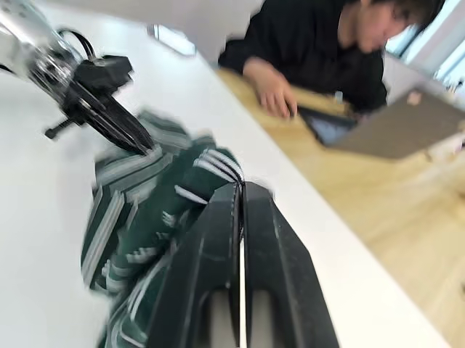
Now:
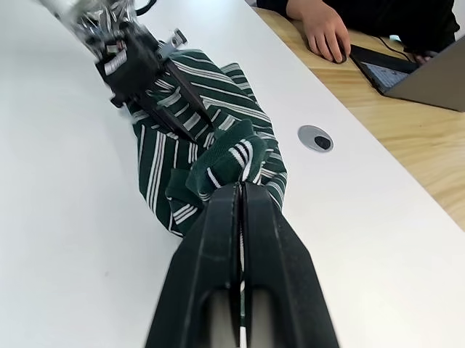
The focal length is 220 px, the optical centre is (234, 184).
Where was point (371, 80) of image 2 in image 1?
[315, 135]
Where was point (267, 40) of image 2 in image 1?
[224, 98]
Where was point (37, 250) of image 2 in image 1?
out of view
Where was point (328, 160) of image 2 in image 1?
hidden
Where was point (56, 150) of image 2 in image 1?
out of view
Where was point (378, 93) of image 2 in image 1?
[320, 147]
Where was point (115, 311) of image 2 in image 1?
out of view
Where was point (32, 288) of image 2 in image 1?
out of view
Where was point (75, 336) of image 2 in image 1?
out of view
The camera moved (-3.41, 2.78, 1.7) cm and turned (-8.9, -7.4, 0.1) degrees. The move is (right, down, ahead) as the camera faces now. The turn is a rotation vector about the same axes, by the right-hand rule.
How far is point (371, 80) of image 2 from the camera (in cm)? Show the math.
Match in image 1: (315, 135)
Lens distortion: small
Without the rotation = (315, 135) rotated by (8.9, 7.4, -0.1) degrees = (354, 93)
Shift in x = 354 - 371 = -17 px
Pixels from centre = 354 - 234 = 120 px
Depth = (focal length · move right - pixels from centre · move ahead) / shift = (220 · (-3.41) - 120 · 1.7) / (-17) = (-750.2 - 204) / (-17) = -954.2 / (-17) = 56.1 cm
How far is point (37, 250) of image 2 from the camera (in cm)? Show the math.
Match in image 1: out of view, so can't triangulate
Estimated depth ≈ 16.9 cm
